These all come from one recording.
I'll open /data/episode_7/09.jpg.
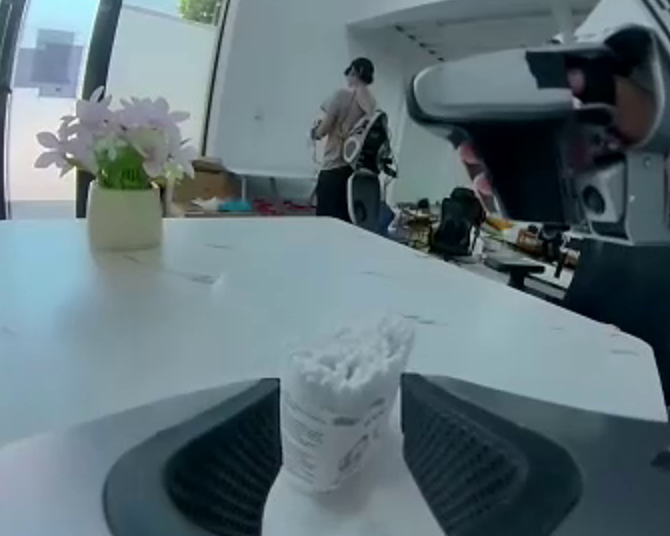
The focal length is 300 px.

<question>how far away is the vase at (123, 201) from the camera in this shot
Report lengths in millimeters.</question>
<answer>325 millimeters.</answer>
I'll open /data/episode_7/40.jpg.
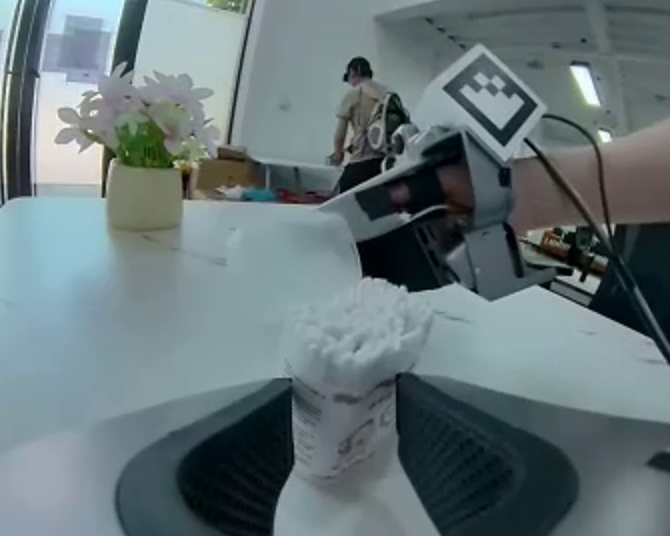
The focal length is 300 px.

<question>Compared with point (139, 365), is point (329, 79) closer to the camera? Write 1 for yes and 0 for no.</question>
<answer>0</answer>
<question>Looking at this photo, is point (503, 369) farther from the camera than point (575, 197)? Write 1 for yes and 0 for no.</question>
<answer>1</answer>
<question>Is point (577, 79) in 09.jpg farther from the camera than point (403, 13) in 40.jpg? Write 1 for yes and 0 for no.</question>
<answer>0</answer>
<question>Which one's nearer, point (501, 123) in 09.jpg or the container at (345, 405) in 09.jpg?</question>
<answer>The container at (345, 405) in 09.jpg.</answer>
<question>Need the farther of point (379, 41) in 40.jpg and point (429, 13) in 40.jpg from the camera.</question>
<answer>Point (379, 41) in 40.jpg.</answer>
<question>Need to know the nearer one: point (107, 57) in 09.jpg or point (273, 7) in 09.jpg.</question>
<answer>Point (107, 57) in 09.jpg.</answer>
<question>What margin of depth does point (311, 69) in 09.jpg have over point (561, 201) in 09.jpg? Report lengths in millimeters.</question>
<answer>2348 millimeters.</answer>
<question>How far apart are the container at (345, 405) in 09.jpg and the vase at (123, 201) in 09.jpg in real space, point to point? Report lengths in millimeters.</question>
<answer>373 millimeters.</answer>
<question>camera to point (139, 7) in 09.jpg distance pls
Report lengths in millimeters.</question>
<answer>1652 millimeters.</answer>
